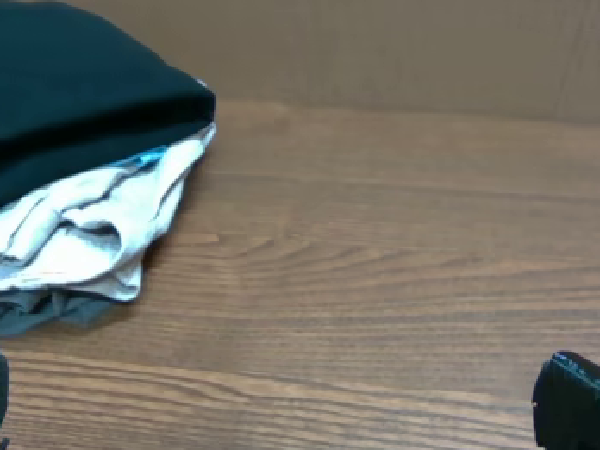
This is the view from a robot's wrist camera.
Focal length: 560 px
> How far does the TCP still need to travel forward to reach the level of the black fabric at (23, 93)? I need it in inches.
9.9 in
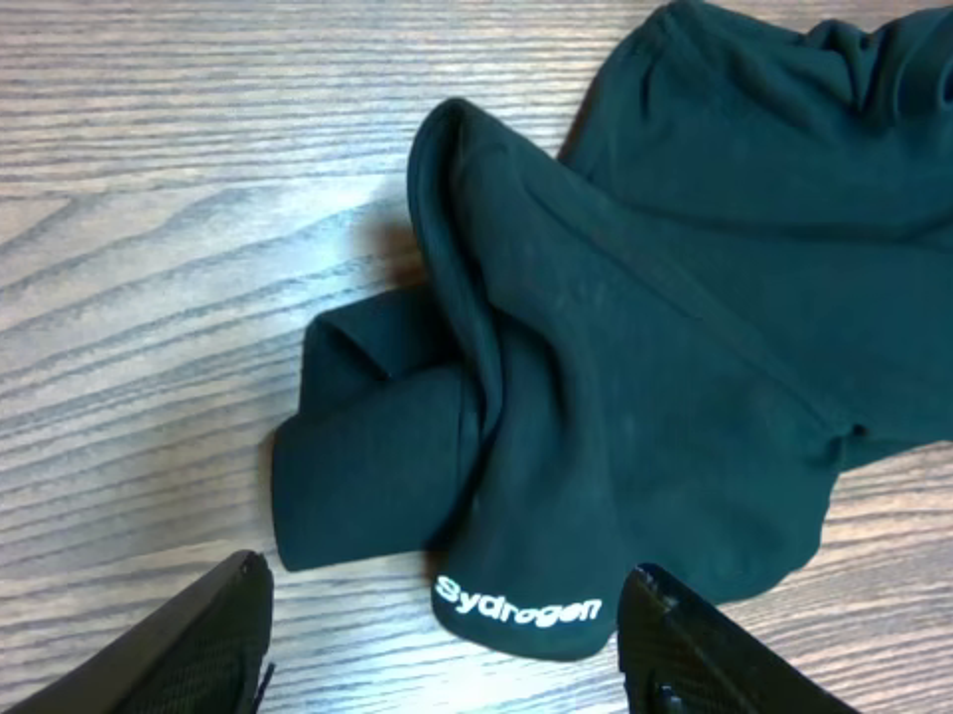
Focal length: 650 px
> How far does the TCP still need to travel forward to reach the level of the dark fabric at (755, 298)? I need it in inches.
6.5 in
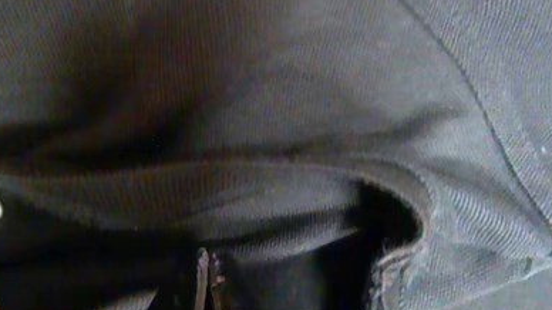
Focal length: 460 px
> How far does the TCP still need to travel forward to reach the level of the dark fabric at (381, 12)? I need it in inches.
1.2 in
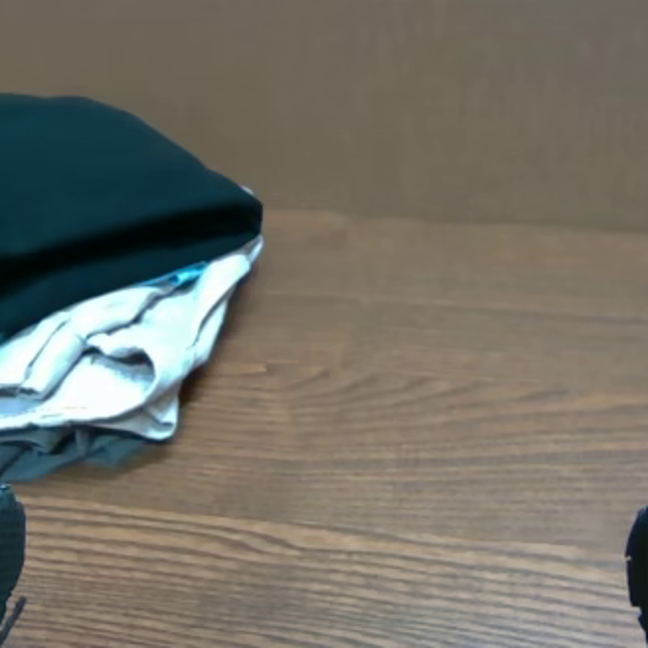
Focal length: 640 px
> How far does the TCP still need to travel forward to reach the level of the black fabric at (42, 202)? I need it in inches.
9.9 in
